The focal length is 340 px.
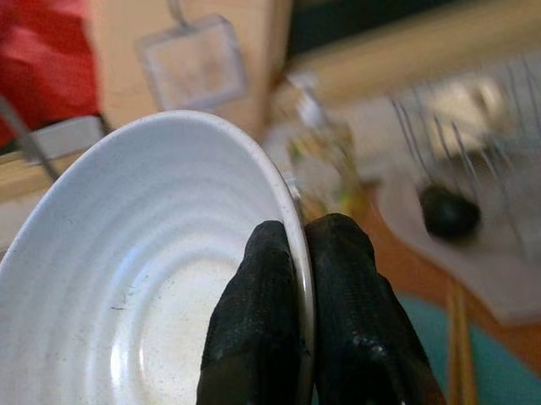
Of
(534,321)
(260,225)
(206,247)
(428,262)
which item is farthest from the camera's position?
(428,262)

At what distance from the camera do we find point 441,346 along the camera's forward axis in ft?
0.702

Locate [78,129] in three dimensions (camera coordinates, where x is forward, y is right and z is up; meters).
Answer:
(0.591, -0.336, 0.122)

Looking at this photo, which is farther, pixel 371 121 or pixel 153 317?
pixel 371 121

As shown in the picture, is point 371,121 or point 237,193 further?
point 371,121

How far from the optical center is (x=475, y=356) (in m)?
0.201

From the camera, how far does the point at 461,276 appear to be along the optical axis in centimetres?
27.9

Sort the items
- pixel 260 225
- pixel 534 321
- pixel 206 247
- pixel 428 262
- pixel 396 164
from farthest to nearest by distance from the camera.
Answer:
pixel 396 164
pixel 428 262
pixel 534 321
pixel 206 247
pixel 260 225

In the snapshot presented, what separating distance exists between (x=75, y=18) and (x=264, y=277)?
1.982ft

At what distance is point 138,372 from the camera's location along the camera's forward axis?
15.4 cm

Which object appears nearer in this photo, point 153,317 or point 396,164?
point 153,317

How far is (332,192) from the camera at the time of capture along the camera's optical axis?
41.5 centimetres

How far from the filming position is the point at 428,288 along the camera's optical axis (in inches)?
11.81

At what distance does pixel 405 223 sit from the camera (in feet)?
1.197

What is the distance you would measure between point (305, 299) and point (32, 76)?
67.5cm

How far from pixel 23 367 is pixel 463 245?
0.323 metres

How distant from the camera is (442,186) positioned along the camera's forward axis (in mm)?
328

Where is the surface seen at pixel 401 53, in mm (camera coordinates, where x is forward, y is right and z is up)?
(483, 187, 208)

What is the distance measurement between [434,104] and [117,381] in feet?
1.372

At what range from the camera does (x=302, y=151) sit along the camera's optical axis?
0.412 m

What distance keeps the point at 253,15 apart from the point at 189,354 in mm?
454

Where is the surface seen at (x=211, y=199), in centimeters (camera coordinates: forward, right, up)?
(14.9, -2.6, 0.0)

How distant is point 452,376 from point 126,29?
548 mm
